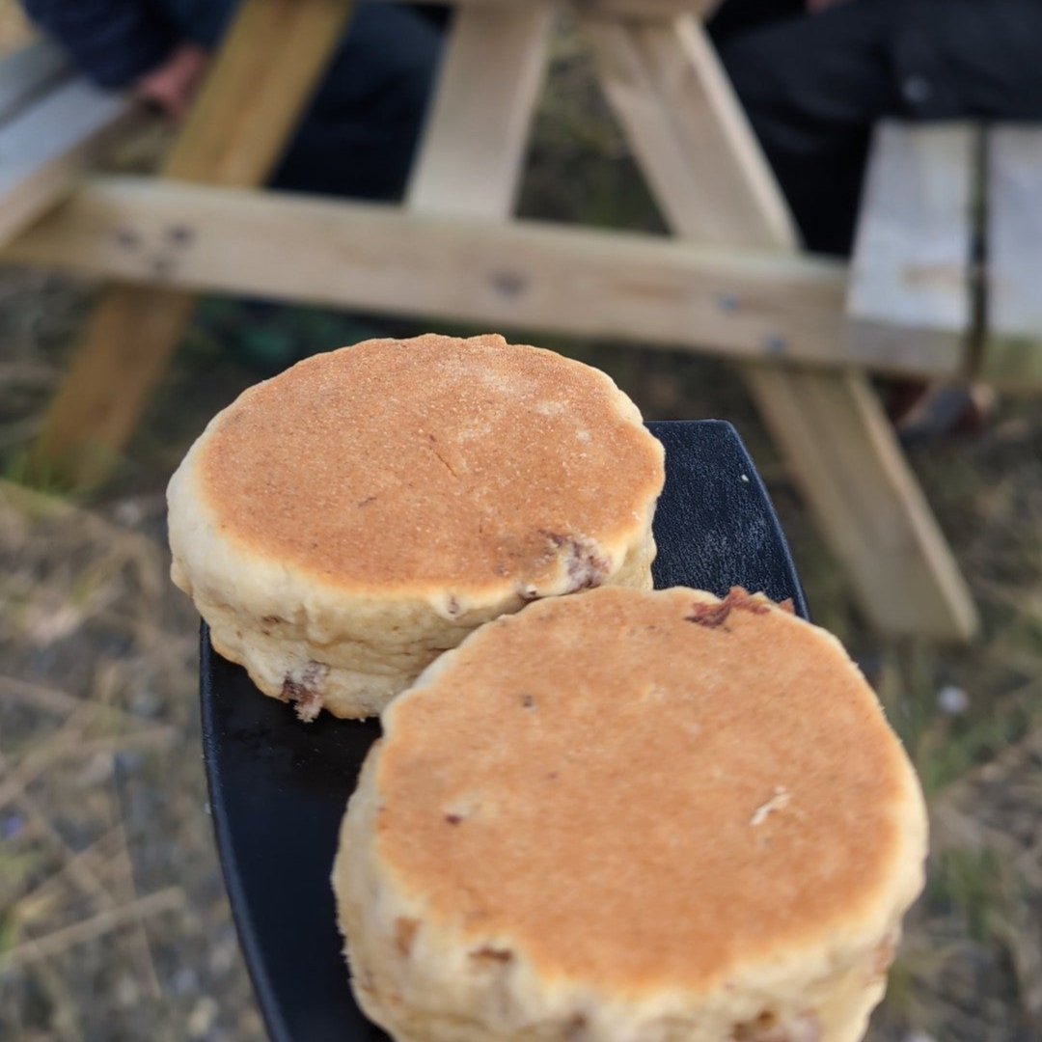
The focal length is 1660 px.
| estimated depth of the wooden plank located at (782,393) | 187 centimetres |
